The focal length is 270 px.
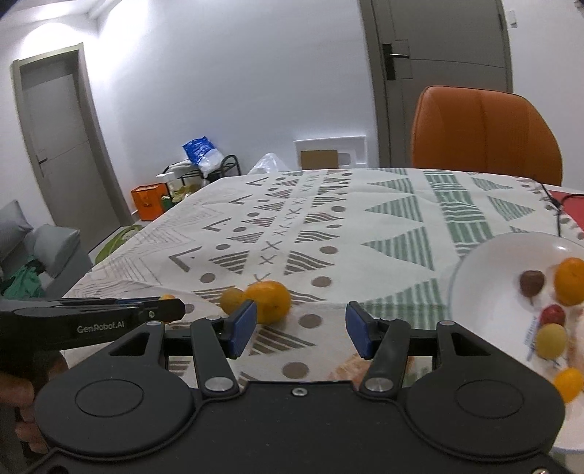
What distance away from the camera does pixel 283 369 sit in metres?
0.178

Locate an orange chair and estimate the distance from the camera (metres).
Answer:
(485, 135), 0.579 metres

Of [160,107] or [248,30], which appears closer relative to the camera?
[248,30]

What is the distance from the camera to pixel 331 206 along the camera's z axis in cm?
37.3

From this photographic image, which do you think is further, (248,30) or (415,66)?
(248,30)

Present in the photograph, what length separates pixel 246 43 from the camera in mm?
1417

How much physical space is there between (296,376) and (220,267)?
0.163 metres

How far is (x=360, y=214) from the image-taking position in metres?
0.342

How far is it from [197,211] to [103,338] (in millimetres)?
356

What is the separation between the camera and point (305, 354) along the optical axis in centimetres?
18.7

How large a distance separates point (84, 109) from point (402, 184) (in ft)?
9.425

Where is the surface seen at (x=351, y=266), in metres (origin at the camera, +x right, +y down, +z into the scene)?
(0.050, 0.025, 0.261)

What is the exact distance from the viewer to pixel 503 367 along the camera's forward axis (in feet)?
0.171

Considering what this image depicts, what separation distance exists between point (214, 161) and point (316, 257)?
68.60 inches

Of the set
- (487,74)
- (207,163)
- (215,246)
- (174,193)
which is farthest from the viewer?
(174,193)

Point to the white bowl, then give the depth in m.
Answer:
[485, 277], 0.181 m

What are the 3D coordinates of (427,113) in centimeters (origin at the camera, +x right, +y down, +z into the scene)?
(31.6, -31.5, 57.0)

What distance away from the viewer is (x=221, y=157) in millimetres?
1858

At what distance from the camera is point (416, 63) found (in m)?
1.207
